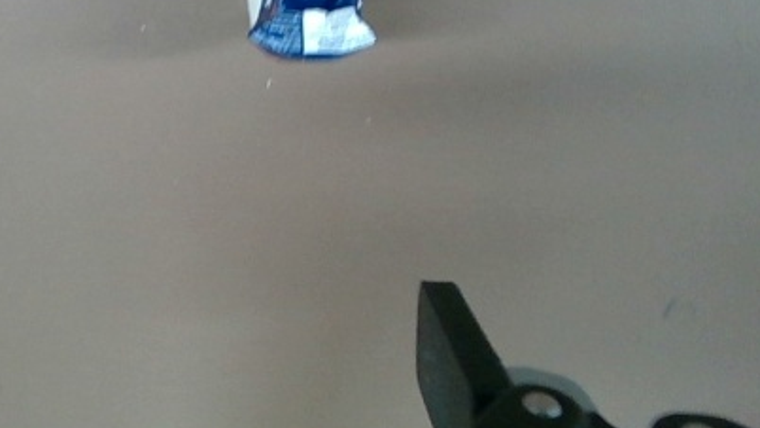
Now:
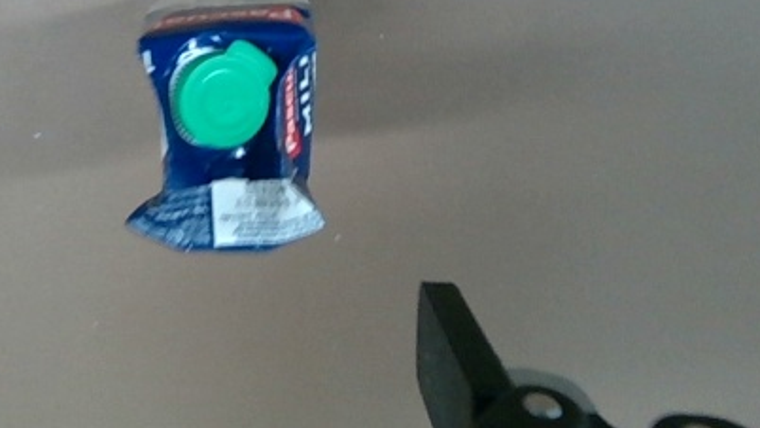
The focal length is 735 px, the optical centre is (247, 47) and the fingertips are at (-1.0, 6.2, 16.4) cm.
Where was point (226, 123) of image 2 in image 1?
out of view
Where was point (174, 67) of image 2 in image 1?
out of view
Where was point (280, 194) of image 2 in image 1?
[348, 19]
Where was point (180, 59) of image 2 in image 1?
out of view
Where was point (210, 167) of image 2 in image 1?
[305, 1]
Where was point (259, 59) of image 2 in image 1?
out of view
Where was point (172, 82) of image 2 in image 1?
out of view
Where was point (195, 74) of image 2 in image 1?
out of view
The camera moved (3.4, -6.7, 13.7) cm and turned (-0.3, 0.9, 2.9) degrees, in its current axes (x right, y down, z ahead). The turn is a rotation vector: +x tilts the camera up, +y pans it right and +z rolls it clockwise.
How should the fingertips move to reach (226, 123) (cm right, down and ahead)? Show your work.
Same point in image 1: out of view, so can't triangulate
Depth ~ 23.8 cm
Right of the camera = (x - centre x) * depth / focal length = (226 - 247) * 23.8 / 735 = -0.7 cm
Down from the camera = (y - centre y) * depth / focal length = (123 - 47) * 23.8 / 735 = 2.5 cm
Offset = (right, down, depth) - fingertips = (-0.7, 2.5, 23.8) - (-1.0, 6.2, 16.4) = (0.3, -3.7, 7.4) cm
Would the fingertips close on that exact spot? no
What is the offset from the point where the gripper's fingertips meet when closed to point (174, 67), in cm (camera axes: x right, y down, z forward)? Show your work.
Same point in image 1: out of view, so can't triangulate
Depth ~ 24.2 cm
Right of the camera = (x - centre x) * depth / focal length = (174 - 247) * 24.2 / 735 = -2.4 cm
Down from the camera = (y - centre y) * depth / focal length = (67 - 47) * 24.2 / 735 = 0.7 cm
Offset = (right, down, depth) - fingertips = (-2.4, 0.7, 24.2) - (-1.0, 6.2, 16.4) = (-1.4, -5.5, 7.8) cm
Would the fingertips close on that exact spot? no
